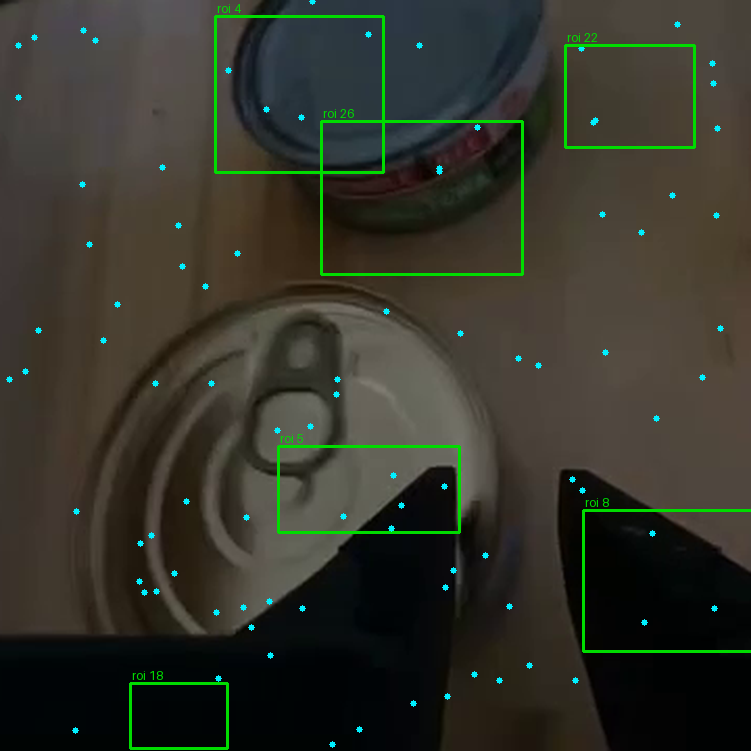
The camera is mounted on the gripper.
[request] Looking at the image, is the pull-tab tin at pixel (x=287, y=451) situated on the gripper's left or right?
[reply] left
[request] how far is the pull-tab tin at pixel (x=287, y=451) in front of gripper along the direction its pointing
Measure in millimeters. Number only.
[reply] 21
